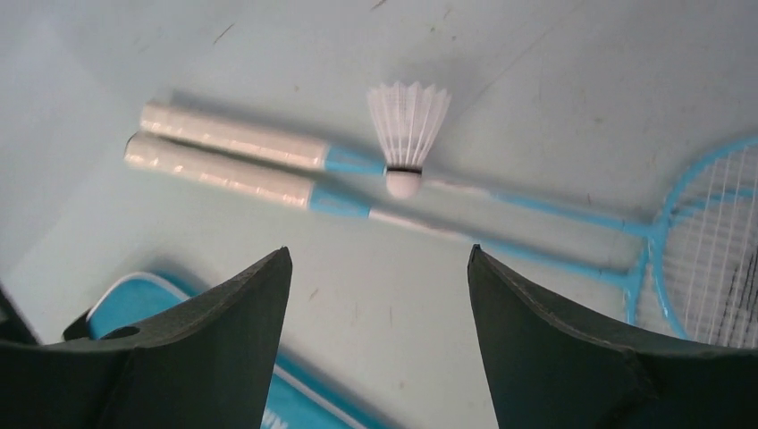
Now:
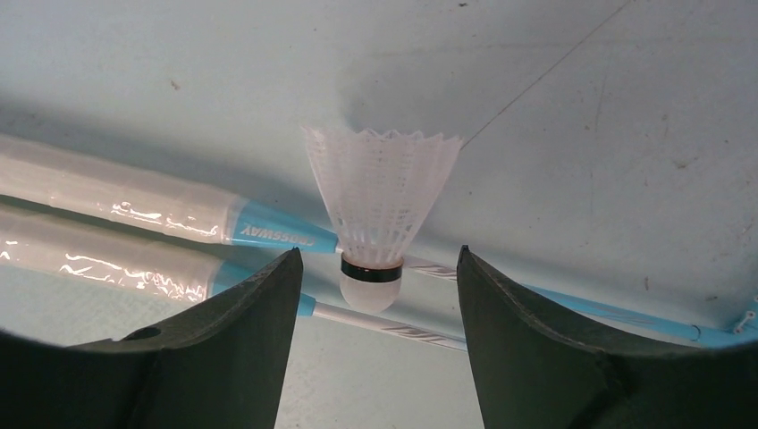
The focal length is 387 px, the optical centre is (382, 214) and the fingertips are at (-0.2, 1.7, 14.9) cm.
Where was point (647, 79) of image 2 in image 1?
[567, 70]
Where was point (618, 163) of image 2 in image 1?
[557, 120]
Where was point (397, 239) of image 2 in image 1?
[417, 144]
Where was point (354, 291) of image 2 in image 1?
[394, 177]
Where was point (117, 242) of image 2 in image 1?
[260, 171]
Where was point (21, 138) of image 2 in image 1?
[218, 115]
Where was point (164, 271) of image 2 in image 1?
[284, 186]
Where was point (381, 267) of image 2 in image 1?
[409, 166]
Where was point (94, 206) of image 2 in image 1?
[251, 148]
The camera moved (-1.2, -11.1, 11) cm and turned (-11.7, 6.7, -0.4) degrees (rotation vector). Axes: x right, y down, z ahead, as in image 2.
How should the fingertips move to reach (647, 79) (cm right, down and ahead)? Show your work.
Match in image 1: (567, 70)
Lens distortion: small
Without the rotation = (567, 70) rotated by (11.7, -6.7, 0.4) degrees = (531, -17)
Parallax in x = 531 - 647 = -116 px
Pixels from centre = 531 - 382 = 149 px
Depth = (focal length * move right - pixels from centre * move ahead) / parallax = (387 * (-1.2) - 149 * 11) / (-116) = (-464.4 - 1639) / (-116) = -2103.4 / (-116) = 18.1 cm
Right of the camera ~ 12.6 cm
Down from the camera ~ -6.4 cm
Offset = (right, down, depth) - fingertips = (12.6, -6.4, 18.1) - (-0.2, 1.7, 14.9) = (12.8, -8.1, 3.2) cm
Between the fingers? no
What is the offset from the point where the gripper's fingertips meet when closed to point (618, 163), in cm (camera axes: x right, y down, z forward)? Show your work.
Match in image 1: (557, 120)
Lens distortion: small
Without the rotation = (557, 120) rotated by (11.7, -6.7, 0.4) degrees = (516, 38)
Parallax in y = 38 - 163 = -125 px
Pixels from centre = 38 - 214 = -176 px
Depth = (focal length * move down - pixels from centre * move ahead) / parallax = (387 * (-11.1) - (-176) * 11) / (-125) = (-4295.7 - (-1936)) / (-125) = -2359.7 / (-125) = 18.9 cm
Right of the camera ~ 11.7 cm
Down from the camera ~ -2.6 cm
Offset = (right, down, depth) - fingertips = (11.7, -2.6, 18.9) - (-0.2, 1.7, 14.9) = (11.9, -4.3, 4.0) cm
Between the fingers? no
